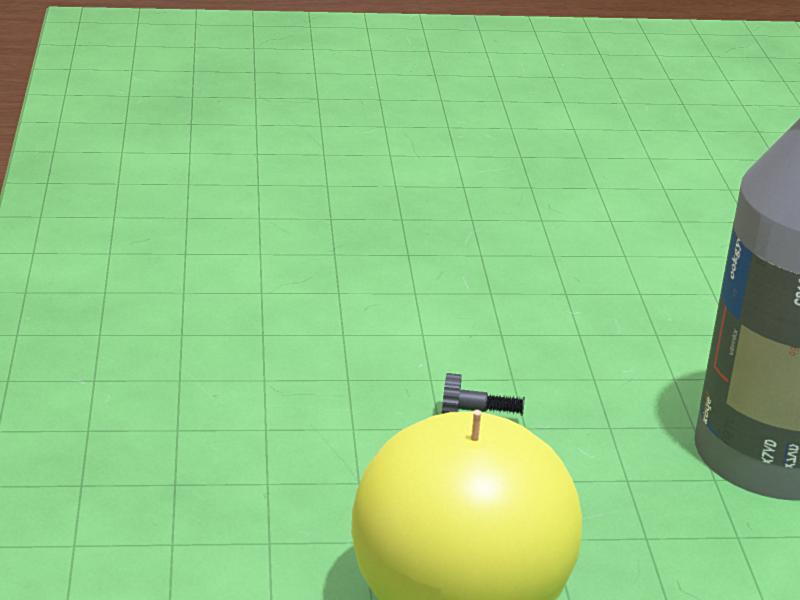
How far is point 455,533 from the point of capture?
1.635ft

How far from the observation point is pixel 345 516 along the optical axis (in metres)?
0.589

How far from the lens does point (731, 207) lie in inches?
31.76

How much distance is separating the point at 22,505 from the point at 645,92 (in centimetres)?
46.7

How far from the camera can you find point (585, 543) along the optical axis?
584 millimetres

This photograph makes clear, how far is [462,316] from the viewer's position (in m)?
0.707

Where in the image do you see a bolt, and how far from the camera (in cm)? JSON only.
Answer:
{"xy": [476, 399], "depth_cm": 63.4}

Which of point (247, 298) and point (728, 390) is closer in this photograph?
point (728, 390)

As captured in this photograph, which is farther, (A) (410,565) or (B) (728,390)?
(B) (728,390)

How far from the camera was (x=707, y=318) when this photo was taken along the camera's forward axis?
0.717 meters

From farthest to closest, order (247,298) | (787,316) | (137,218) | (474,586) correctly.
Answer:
(137,218) → (247,298) → (787,316) → (474,586)

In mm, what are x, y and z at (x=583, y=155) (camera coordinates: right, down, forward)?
(93, -74, 846)

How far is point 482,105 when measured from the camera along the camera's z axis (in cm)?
89.1

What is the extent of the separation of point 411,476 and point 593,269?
26.2 centimetres

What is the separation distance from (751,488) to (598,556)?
73mm

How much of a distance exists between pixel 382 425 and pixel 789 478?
15.3 cm

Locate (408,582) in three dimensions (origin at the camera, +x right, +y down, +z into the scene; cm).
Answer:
(0.3, 8.6, 50.6)

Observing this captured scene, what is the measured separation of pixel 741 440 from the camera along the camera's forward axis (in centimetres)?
60.7
